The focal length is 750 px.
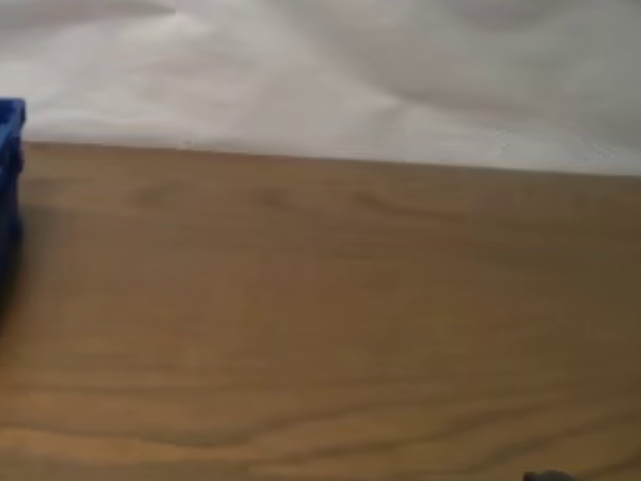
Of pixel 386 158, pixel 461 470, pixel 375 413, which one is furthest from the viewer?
pixel 386 158

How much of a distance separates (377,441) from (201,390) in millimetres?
86

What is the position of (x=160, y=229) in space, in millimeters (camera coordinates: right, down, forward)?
(-109, -8, 498)

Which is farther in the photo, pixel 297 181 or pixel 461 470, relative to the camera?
pixel 297 181

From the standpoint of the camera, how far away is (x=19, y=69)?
1.820 feet

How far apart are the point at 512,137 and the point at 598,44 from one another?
3.70 inches

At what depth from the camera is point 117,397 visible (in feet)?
1.147

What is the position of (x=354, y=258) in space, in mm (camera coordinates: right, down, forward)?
(20, 12, 506)

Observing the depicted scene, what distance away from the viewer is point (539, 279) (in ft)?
1.711

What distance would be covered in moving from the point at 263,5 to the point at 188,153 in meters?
0.133

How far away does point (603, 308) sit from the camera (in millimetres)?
502

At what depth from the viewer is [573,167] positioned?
2.282 ft

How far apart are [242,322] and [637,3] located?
409 millimetres

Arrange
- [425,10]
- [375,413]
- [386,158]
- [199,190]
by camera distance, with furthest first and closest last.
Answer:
[386,158]
[425,10]
[199,190]
[375,413]

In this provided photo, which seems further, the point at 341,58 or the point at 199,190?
the point at 341,58

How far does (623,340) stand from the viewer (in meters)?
0.474

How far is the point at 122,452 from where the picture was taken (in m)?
0.320

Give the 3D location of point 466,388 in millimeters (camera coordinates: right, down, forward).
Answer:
(72, 76, 406)

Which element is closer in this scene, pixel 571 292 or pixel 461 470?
pixel 461 470

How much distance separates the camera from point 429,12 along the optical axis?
0.597m

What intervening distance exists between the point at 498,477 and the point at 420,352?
0.293 ft

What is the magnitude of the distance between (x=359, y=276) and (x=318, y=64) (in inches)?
7.87

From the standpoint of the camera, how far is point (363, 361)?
411 mm
